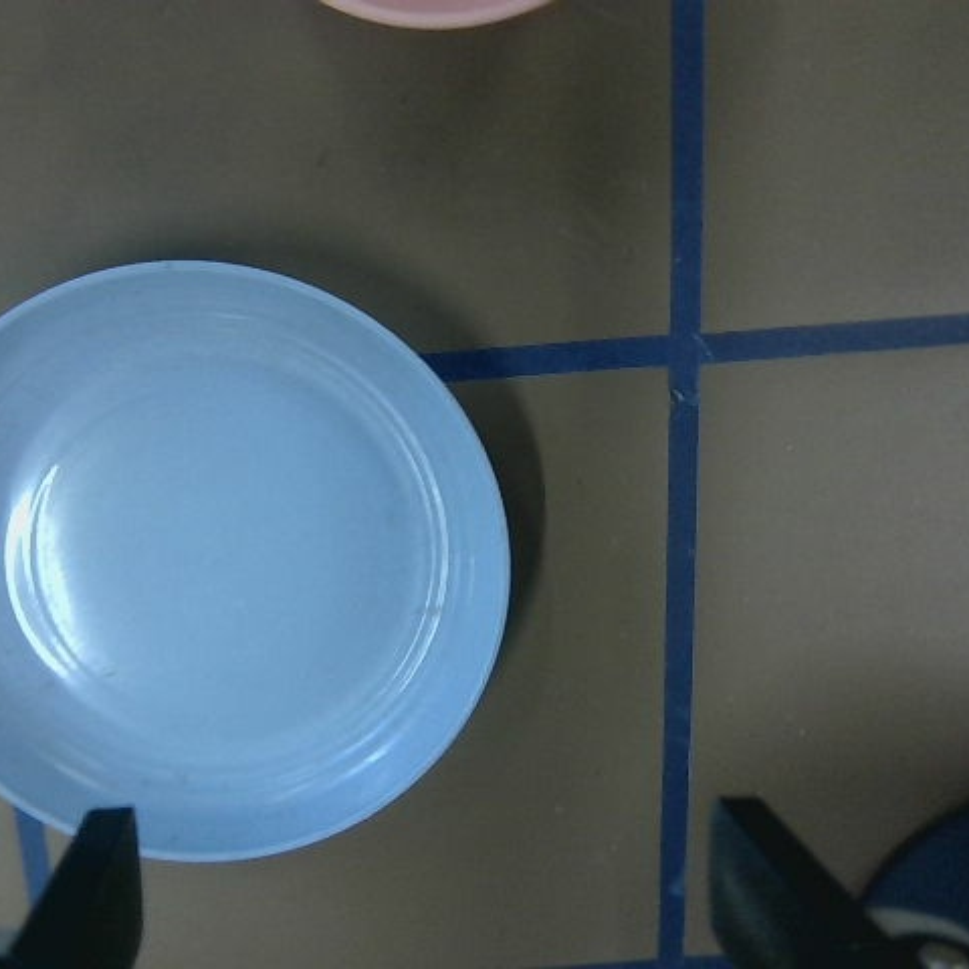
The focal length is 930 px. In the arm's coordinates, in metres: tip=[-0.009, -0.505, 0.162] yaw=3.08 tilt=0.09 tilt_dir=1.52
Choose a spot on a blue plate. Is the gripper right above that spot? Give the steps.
Blue plate: pixel (194, 566)
Going straight down, the gripper lands at: (385, 572)
Gap right in the picture ~ -0.065 m
Gap up in the picture ~ 0.003 m
Picture right, in the arm's axes = (cos(yaw), sin(yaw)) = (cos(3.08), sin(3.08)) = (-0.998, 0.062)
Picture up, in the arm's axes = (-sin(yaw), cos(yaw)) = (-0.062, -0.998)
Move = gap right * picture right + gap up * picture up = -0.065 * (-0.998, 0.062) + 0.003 * (-0.062, -0.998) = (0.065, -0.007) m
Goal = tip + move = (-0.009, -0.505) + (0.065, -0.007) = (0.056, -0.512) m
Distance to move = sqrt(0.065**2 + (-0.007)**2) = 0.065 m
Lined up (within 0.02 m)? 0.065 >= 0.02, so no
